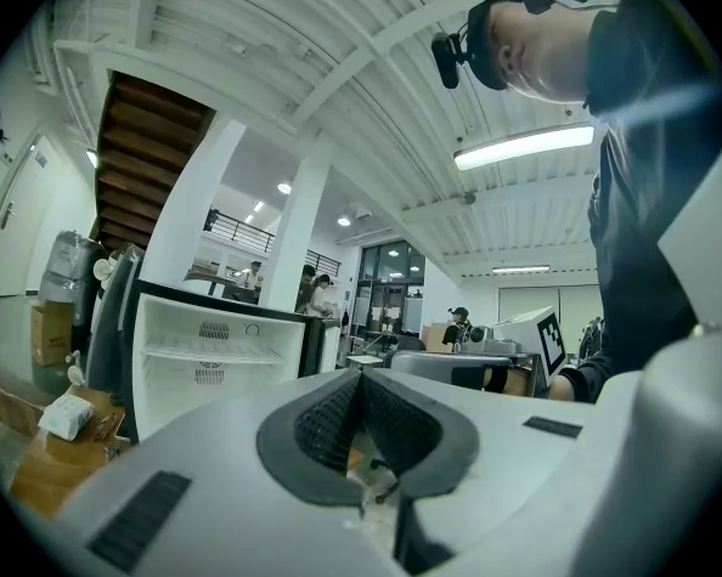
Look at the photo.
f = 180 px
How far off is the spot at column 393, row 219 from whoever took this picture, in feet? Roughly 8.2ft
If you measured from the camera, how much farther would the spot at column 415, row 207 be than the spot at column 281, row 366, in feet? Roughly 6.7ft
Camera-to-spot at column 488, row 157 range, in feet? Roughly 3.7ft
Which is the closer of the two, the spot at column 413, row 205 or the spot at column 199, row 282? The spot at column 199, row 282
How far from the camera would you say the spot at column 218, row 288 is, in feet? Roughly 4.2ft
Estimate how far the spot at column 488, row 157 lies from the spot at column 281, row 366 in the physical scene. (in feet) Roughly 6.3ft
